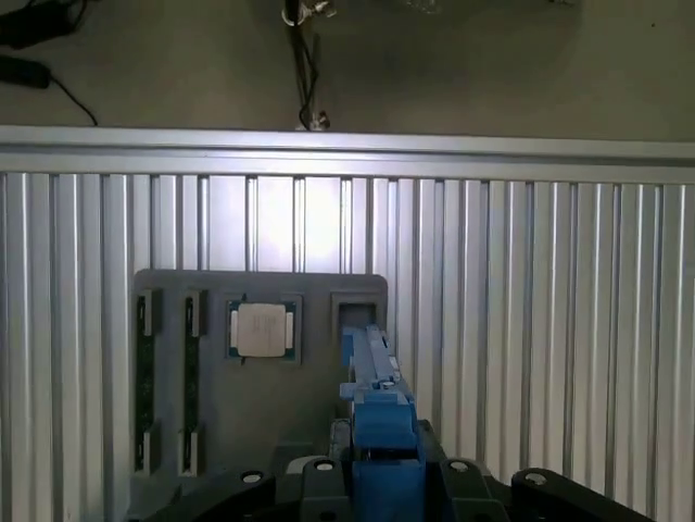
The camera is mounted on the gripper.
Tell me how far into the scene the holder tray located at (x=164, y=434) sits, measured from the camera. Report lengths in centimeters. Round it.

34 cm

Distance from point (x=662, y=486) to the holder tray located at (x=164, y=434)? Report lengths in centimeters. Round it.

44 cm

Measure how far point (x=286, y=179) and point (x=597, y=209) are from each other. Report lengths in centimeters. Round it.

27 cm

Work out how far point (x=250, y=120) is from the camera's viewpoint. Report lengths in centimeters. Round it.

117 cm

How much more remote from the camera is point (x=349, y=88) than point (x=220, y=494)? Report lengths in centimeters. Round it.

110 cm

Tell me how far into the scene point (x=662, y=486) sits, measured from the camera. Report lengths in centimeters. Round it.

39 cm

